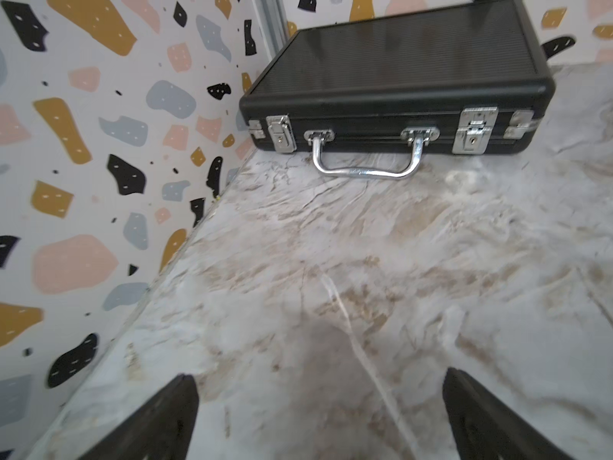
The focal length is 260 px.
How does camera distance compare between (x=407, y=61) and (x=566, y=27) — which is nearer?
(x=407, y=61)

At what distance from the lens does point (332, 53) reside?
31.9 centimetres

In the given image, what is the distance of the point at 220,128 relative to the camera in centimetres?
38.5

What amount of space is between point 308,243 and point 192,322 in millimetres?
114

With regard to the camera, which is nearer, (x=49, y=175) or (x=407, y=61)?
(x=49, y=175)

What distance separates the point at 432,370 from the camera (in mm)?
152

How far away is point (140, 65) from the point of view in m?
0.282

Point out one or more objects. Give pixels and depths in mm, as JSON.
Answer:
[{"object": "black briefcase", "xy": [395, 80], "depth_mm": 246}]

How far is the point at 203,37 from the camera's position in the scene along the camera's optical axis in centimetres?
33.9

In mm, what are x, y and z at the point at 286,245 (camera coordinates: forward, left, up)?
(239, 18, -14)

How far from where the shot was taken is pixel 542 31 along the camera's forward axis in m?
0.317

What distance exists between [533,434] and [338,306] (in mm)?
137

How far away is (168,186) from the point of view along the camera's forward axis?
32.6 centimetres

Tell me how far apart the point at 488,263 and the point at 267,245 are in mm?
182

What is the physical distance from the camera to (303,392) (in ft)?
0.536

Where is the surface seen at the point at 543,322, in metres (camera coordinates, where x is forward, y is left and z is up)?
(0.152, -0.149, -0.054)

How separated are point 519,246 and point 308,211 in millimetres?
176

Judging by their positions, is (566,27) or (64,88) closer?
(64,88)
